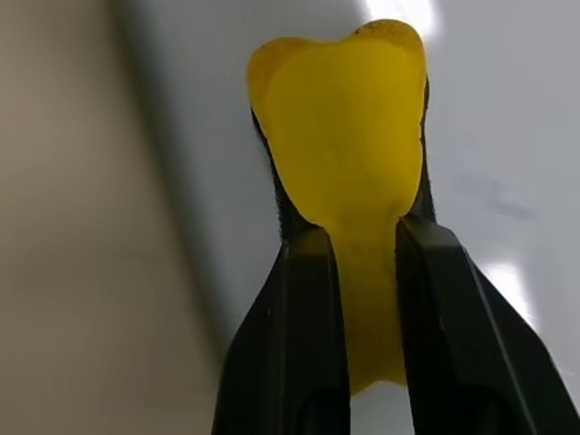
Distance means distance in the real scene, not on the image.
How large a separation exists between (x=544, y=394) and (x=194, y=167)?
0.326 feet

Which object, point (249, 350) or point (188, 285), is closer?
point (249, 350)

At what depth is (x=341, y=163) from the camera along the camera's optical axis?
9.6cm

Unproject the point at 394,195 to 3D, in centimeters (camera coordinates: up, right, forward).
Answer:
(0.4, 1.8, 9.5)

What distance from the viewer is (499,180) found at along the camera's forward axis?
141 mm

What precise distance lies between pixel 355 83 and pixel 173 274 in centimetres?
6.8

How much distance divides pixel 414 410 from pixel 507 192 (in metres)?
0.078

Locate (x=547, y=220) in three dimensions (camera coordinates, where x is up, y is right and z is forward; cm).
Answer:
(-0.1, 6.8, 14.1)

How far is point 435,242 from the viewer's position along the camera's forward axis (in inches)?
3.18

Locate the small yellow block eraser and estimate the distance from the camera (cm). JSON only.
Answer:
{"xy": [344, 158], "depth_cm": 9.6}

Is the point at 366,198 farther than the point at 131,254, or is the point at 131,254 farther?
the point at 131,254

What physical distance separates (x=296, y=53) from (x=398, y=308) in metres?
0.050

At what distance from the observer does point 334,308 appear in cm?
7.2

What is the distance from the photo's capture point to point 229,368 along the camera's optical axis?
6.8cm

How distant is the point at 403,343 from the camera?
0.297 feet

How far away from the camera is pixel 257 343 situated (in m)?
0.070

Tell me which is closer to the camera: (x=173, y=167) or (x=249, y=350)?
(x=249, y=350)

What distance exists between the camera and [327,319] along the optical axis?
0.070m
